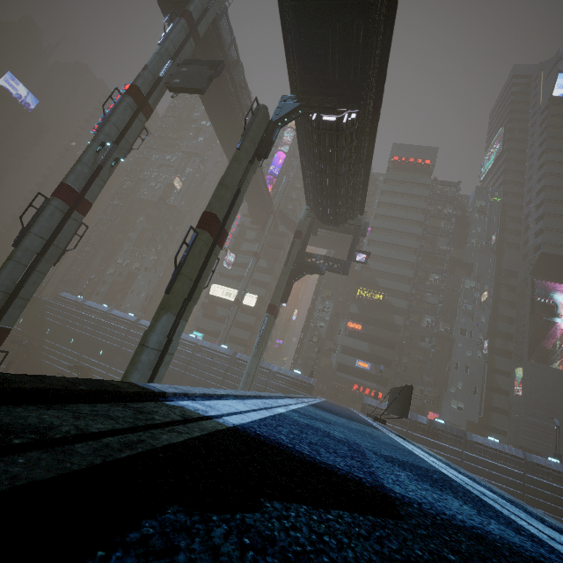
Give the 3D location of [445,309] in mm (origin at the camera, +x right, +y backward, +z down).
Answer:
(29195, -50094, 4931)

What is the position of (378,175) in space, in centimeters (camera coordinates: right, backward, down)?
(2179, -6309, -2376)

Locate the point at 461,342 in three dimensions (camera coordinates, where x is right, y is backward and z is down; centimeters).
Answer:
(3036, -4750, 1032)

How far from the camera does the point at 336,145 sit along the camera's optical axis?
62.9 ft

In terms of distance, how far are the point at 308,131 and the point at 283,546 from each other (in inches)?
854

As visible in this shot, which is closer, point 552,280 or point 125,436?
point 125,436

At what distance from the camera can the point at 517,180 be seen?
58562 millimetres

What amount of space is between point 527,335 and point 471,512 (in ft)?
187

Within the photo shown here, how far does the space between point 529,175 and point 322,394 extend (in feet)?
198

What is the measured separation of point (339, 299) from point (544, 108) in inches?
2306

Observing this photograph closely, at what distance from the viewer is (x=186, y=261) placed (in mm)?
13703

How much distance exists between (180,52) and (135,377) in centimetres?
2560

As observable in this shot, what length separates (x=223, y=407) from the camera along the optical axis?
10.8ft

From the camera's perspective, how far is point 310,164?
73.1ft

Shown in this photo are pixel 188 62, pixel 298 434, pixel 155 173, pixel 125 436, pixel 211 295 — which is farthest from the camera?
pixel 155 173

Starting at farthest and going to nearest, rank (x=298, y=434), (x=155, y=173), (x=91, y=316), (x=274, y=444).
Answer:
1. (x=155, y=173)
2. (x=91, y=316)
3. (x=298, y=434)
4. (x=274, y=444)

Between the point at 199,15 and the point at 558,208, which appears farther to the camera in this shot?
the point at 558,208

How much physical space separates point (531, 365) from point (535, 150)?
44.0 meters

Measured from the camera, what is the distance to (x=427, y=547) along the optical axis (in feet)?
4.62

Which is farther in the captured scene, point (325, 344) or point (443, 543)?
point (325, 344)

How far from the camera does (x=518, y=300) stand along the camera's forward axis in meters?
49.4

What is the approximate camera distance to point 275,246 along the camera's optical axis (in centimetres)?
6106

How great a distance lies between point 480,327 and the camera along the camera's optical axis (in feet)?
157
